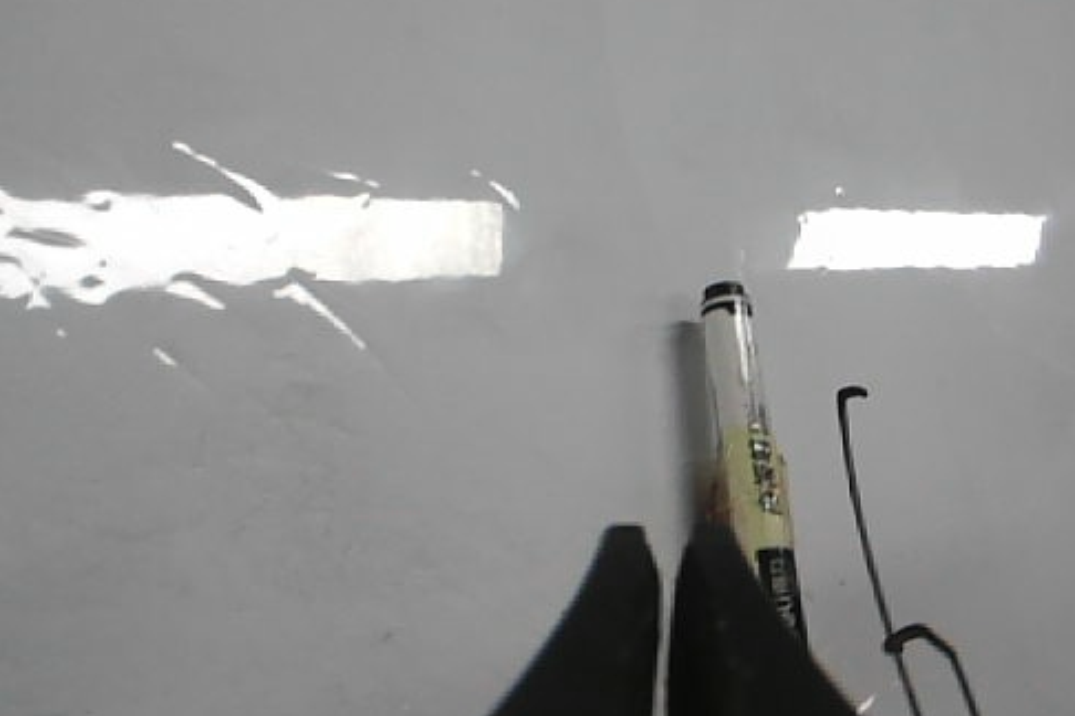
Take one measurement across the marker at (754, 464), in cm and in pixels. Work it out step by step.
Real span ≈ 1.9 cm
Opposite edges: (718, 469), (784, 461)
Span in the image = √((784 - 718)² + (469 - 461)²) = 66 px
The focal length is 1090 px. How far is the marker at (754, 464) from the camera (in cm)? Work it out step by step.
Depth = focal length · real span / span in the image = 1090 · 1.9 / 66 = 31.4 cm
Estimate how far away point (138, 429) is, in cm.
22.8
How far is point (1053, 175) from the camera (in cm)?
49.0
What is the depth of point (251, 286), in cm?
25.3
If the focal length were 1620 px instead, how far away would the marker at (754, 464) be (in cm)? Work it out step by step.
Depth = focal length · real span / span in the image = 1620 · 1.9 / 66 = 46.6 cm
